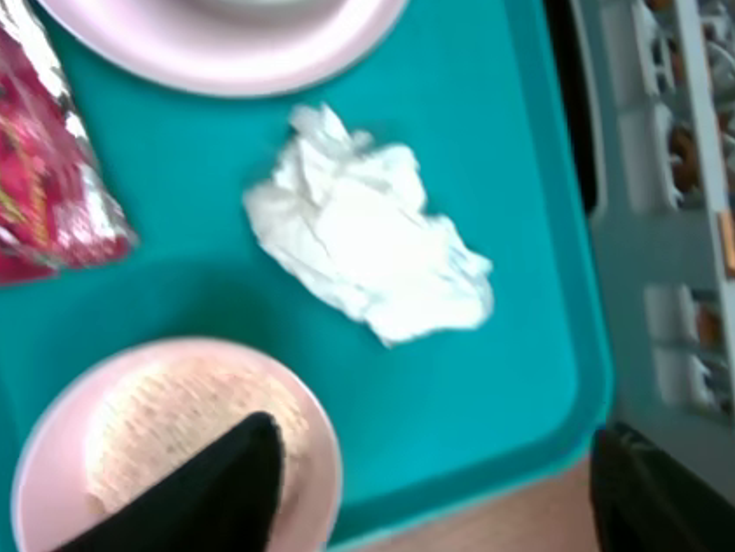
In the wrist camera view, aligning the jaws with the pale pink bowl seen at (56, 514) takes a move of 153 mm to the left and 124 mm down.
Lining up the fingers on the round whitish-pink dish seen at (199, 49) means moving them 111 mm to the left and 38 mm up.
The forward distance from the fingertips along the approach axis to the pale pink bowl seen at (56, 514) is 83 mm.
Measured against the claw, the red wrapper lies left.
The round whitish-pink dish seen at (199, 49) lies ahead of the gripper tips, along the gripper axis, by 204 mm.
The side of the gripper that the white tissue is on is the left.
From the fingertips, the distance to the teal tray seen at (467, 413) comes to 221 mm.
